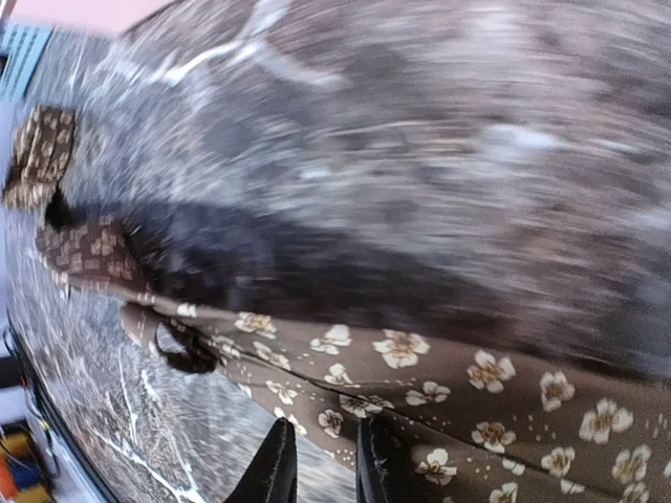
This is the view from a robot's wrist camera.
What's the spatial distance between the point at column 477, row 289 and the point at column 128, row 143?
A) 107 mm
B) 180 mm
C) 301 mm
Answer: B
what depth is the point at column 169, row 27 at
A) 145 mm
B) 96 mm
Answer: A
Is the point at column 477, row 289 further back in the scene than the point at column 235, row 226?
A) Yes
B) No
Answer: B
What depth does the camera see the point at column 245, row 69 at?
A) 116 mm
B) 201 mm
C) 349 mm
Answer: A
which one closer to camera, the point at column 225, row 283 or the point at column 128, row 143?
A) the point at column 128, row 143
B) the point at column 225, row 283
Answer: B
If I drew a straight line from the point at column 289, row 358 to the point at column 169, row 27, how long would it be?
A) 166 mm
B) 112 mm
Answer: A
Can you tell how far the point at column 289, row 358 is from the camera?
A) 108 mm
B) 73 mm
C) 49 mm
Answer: A
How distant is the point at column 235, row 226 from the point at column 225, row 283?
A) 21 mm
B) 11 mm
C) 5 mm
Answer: A
